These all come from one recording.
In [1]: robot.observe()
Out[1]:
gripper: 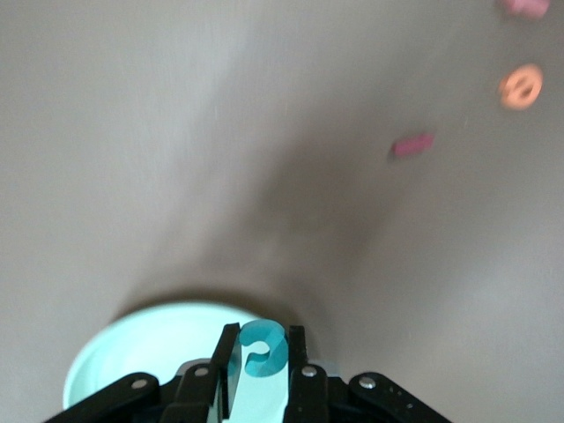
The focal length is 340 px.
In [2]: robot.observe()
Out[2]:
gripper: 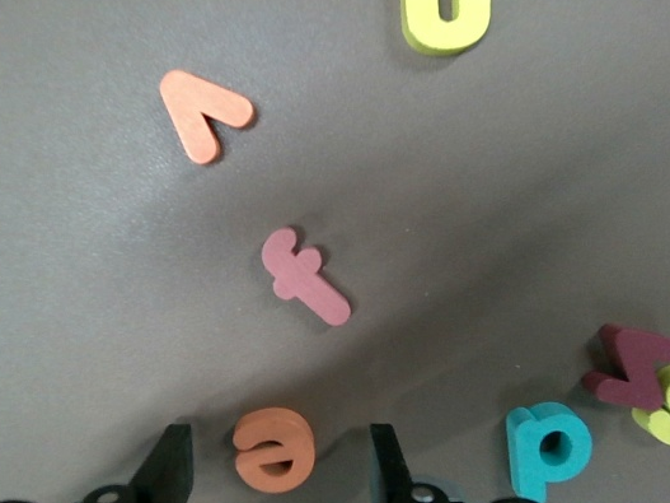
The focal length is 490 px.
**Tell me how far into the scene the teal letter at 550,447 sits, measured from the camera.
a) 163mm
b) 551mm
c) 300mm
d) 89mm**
a

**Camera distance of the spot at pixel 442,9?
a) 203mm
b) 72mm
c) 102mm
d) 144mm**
d

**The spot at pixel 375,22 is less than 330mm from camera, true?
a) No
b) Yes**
b

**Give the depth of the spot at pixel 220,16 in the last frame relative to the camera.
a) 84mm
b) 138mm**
b

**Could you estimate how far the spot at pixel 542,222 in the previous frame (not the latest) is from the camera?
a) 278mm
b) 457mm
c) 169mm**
a

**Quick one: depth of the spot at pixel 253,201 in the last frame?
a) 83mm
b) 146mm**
b

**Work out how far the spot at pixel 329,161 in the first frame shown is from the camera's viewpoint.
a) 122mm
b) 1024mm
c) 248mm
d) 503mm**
c

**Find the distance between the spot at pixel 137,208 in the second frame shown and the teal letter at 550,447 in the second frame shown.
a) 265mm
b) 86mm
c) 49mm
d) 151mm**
d

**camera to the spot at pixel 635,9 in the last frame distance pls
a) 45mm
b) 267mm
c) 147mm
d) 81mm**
c

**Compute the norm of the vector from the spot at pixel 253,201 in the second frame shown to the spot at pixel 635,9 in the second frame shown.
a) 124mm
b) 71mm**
a

